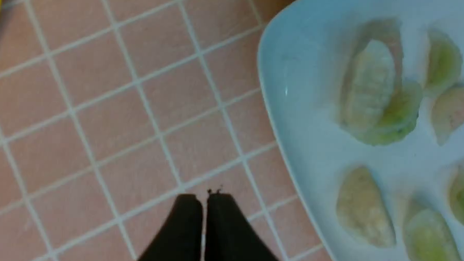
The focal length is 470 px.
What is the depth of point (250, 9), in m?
0.34
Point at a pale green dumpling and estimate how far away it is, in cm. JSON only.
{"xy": [433, 252], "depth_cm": 32.2}
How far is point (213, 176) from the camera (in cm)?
32.9
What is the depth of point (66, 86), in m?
0.32
